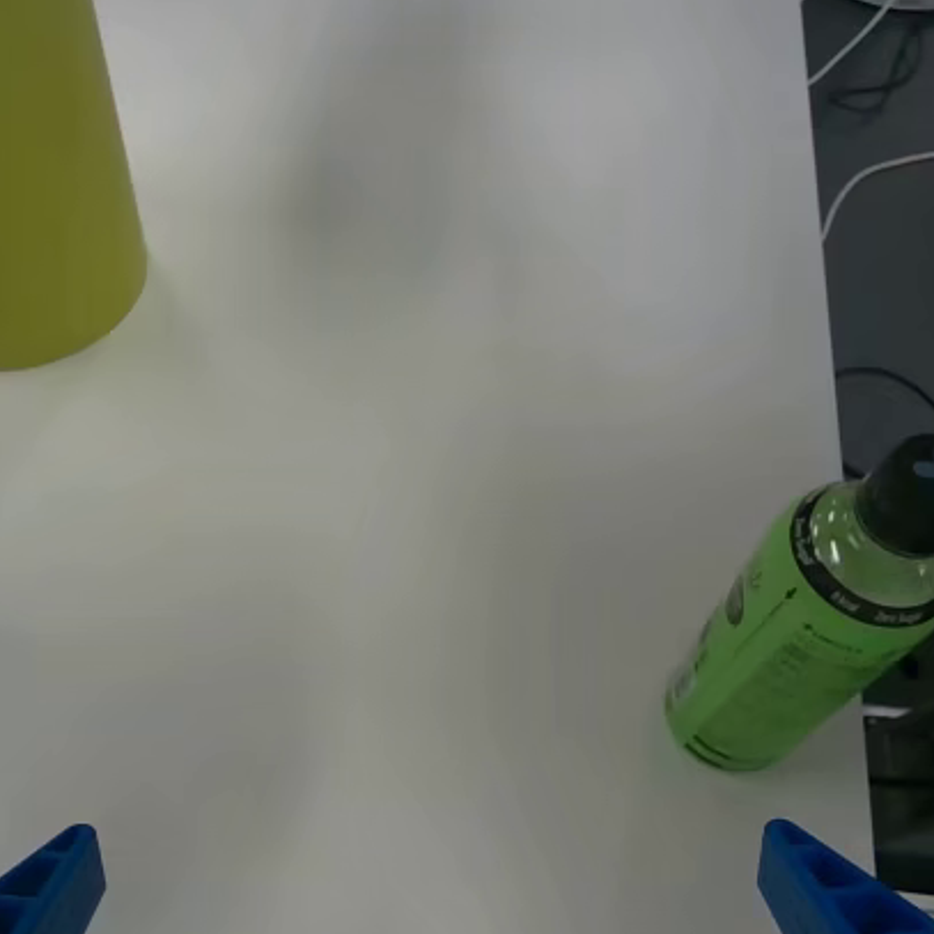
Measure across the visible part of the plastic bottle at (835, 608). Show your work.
Actual size ~ 6.2 cm
Opposite edges: (769, 531), (887, 669)
Apparent size = sqrt((887 - 769)**2 + (669 - 531)**2) = 182 px
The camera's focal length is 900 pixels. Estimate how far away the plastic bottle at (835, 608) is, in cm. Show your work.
Depth = focal length * actual size / apparent size = 900 * 6.2 / 182 = 30.7 cm
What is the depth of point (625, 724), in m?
0.441
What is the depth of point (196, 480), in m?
0.502
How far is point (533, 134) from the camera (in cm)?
64.9
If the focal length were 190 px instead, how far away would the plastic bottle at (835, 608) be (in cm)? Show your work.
Depth = focal length * actual size / apparent size = 190 * 6.2 / 182 = 6.5 cm
